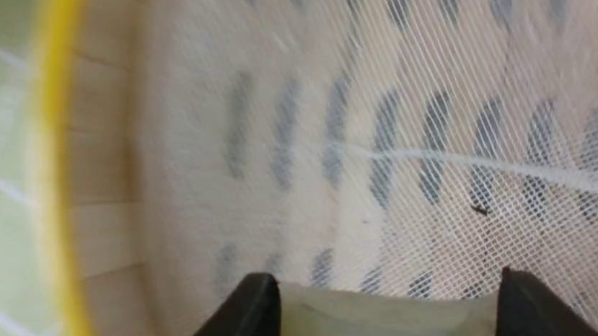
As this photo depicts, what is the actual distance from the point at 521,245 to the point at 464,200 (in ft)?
0.06

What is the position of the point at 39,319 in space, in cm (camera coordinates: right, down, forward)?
(-8.4, 4.9, 22.6)

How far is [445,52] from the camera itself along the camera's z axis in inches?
6.60

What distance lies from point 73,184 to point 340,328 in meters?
0.07

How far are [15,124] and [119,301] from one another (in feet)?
0.32

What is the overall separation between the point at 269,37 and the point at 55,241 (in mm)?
71

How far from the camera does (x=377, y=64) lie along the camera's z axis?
0.17 meters

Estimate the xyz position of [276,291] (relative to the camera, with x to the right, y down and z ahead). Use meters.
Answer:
(-0.004, 0.021, 0.113)

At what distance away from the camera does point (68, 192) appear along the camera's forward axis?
0.15m

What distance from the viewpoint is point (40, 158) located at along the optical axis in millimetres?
145

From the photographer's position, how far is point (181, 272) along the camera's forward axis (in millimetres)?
171

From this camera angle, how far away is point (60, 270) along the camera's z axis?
0.479ft

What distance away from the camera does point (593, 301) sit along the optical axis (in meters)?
0.16

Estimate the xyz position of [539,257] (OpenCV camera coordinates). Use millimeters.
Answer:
(62, 23, 164)

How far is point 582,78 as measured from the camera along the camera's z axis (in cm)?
15.9

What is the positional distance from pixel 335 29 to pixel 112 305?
0.284ft

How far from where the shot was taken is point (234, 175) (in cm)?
17.5

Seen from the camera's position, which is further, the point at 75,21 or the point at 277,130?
the point at 277,130

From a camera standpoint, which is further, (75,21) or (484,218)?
(484,218)

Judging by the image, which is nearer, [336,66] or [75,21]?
[75,21]

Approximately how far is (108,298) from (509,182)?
101 millimetres
